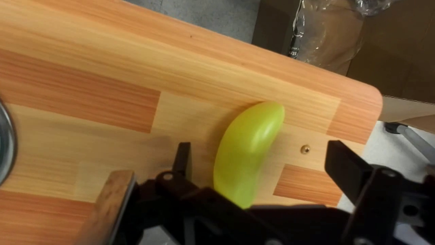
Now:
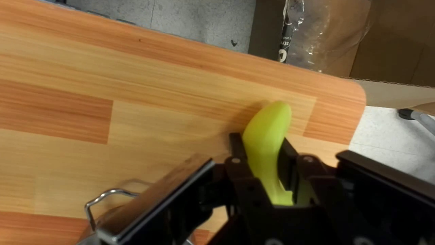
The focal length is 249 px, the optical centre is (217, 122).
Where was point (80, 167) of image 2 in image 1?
[121, 154]
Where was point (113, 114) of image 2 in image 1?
[159, 104]
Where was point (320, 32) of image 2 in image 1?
[317, 47]
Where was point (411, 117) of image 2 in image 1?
[397, 131]
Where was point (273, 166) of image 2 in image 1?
moved
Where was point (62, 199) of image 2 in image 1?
[100, 185]
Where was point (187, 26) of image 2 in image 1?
hidden
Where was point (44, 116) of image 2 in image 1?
[94, 103]
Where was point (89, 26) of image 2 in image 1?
[148, 20]
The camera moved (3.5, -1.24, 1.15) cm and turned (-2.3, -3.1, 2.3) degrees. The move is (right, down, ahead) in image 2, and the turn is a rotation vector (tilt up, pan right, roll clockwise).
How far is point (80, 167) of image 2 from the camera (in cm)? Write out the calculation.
Match in image 1: (121, 154)
Lens distortion: small
With the camera's turn undone = (121, 154) rotated by (2.3, 3.1, -2.3) degrees = (138, 147)
Disparity in x = 138 − 80 = 58 px
Pixels from centre = 138 − 217 = -79 px
Depth = (focal length × move right − pixels from centre × move ahead) / disparity = (249 × 3.5 − (-79) × 1.15) / 58 = (871.5 − (-90.85)) / 58 = 962.35 / 58 = 16.6 cm
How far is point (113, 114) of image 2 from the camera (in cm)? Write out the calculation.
Match in image 1: (159, 104)
Lens distortion: small
With the camera's turn undone = (159, 104) rotated by (2.3, 3.1, -2.3) degrees = (172, 96)
Disparity in x = 172 − 113 = 59 px
Pixels from centre = 172 − 217 = -45 px
Depth = (focal length × move right − pixels from centre × move ahead) / disparity = (249 × 3.5 − (-45) × 1.15) / 59 = (871.5 − (-51.75)) / 59 = 923.25 / 59 = 15.6 cm
